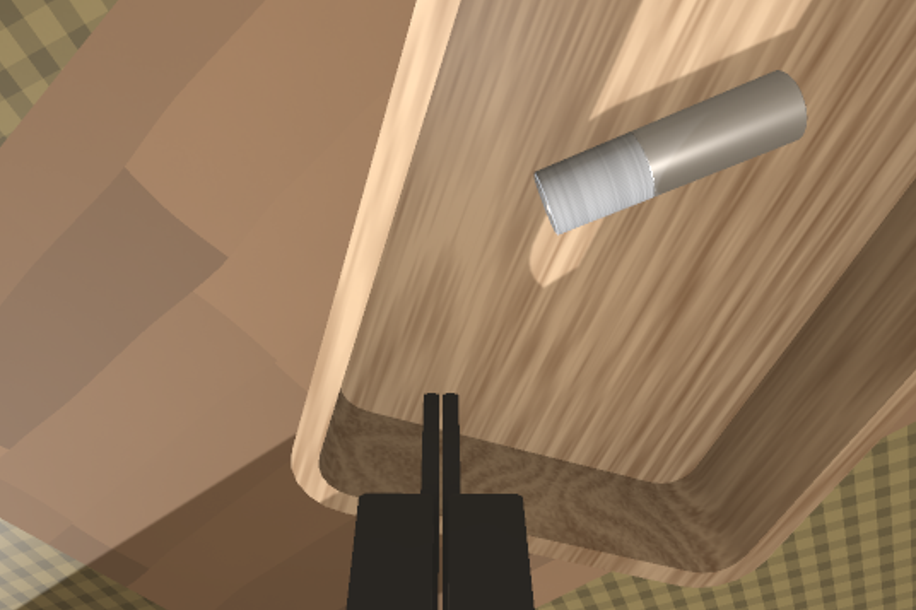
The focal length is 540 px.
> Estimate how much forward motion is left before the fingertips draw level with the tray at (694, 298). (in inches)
1
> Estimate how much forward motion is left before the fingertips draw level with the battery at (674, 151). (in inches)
1
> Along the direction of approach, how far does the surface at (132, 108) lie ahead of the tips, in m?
0.04
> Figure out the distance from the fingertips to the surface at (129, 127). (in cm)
9
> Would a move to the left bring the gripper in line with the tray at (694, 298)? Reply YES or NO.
NO
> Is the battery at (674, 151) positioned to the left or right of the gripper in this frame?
right
